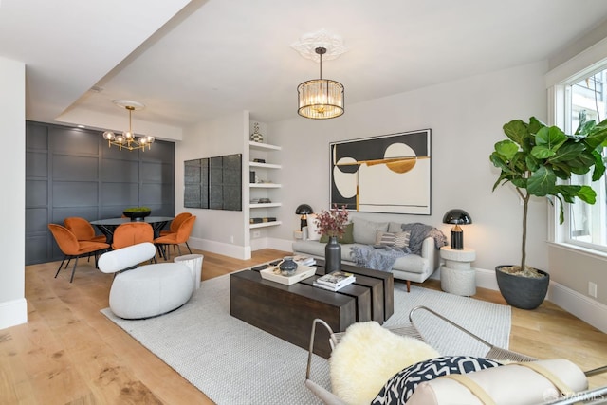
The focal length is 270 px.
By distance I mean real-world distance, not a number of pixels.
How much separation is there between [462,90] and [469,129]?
1.76 ft

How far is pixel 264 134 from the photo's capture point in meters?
5.93

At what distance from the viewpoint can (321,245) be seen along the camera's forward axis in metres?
4.13

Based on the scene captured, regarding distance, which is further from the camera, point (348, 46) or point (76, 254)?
point (76, 254)

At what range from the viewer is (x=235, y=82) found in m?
3.75

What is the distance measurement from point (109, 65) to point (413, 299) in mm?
4012

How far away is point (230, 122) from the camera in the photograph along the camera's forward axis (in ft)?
17.2

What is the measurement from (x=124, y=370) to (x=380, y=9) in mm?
3349

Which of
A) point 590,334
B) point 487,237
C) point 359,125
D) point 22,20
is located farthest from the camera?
point 359,125

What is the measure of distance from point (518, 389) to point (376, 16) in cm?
265

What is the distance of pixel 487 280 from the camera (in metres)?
3.51

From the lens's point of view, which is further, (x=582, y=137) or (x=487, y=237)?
(x=487, y=237)

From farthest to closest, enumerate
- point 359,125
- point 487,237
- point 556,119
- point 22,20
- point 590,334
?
1. point 359,125
2. point 487,237
3. point 556,119
4. point 590,334
5. point 22,20

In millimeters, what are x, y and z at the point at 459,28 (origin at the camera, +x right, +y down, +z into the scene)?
(1436, -1598, 2516)

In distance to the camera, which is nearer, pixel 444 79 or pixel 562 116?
pixel 562 116

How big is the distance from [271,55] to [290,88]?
3.30ft

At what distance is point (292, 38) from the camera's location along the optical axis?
2652 mm

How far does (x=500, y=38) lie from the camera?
2680mm

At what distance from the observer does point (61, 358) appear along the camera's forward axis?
6.72 ft

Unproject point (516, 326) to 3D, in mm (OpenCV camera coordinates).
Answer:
(1933, 1128, 2480)

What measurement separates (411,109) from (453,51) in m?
1.16

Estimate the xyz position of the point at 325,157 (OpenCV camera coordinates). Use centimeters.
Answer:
(41, -82, 503)

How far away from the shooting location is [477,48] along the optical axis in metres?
2.88
